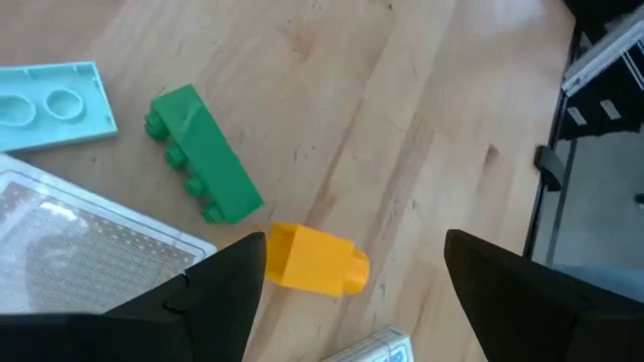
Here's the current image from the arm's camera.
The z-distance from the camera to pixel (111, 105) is 15.4 cm.
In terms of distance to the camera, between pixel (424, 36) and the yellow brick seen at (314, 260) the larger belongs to pixel (424, 36).
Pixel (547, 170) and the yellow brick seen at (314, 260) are 30.2 cm apart.
